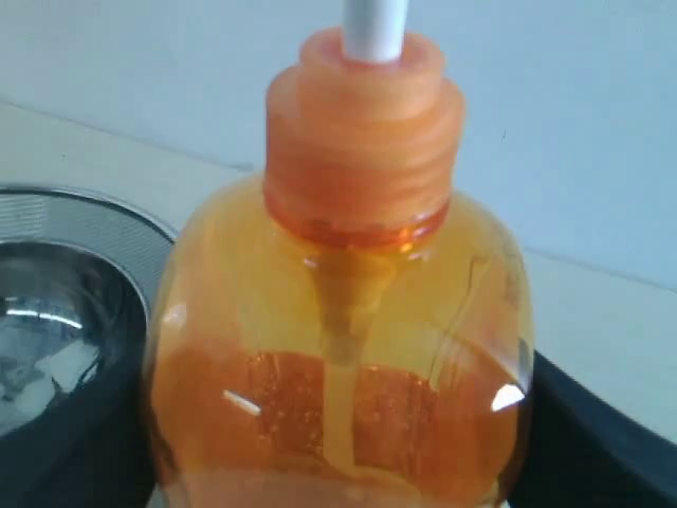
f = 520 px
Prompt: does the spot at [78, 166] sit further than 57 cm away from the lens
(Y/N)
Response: N.

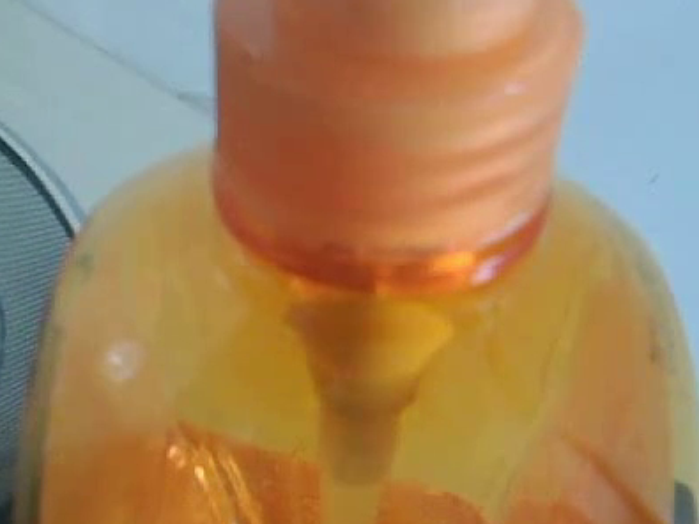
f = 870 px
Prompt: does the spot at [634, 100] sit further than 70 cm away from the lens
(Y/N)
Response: N.

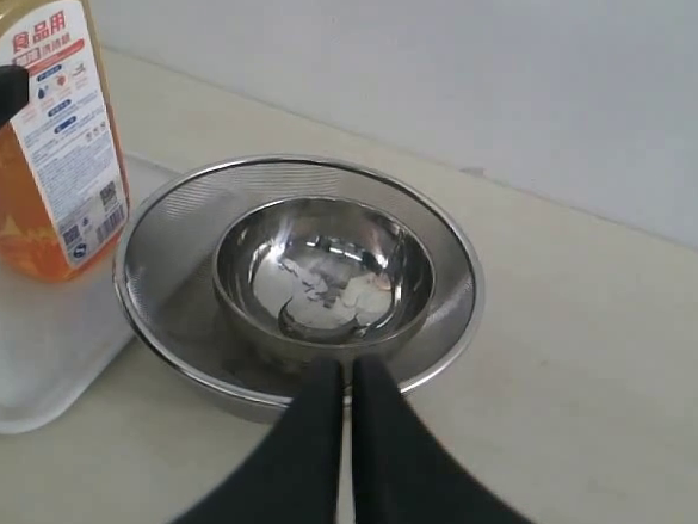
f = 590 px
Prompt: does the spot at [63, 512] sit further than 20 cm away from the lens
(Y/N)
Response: Y.

